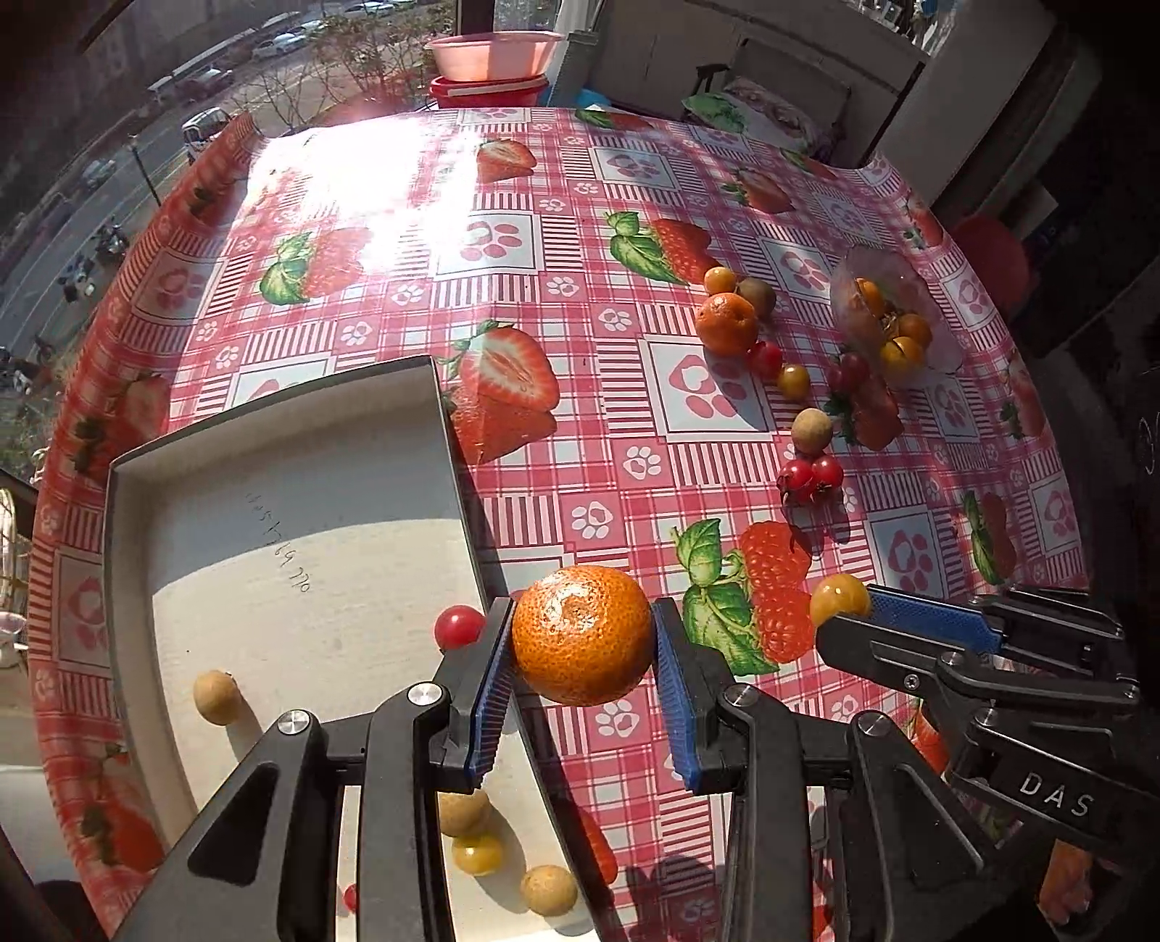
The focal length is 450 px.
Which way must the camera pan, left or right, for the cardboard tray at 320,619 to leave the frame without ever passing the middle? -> Right
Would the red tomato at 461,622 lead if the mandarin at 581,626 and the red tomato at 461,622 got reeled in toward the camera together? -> No
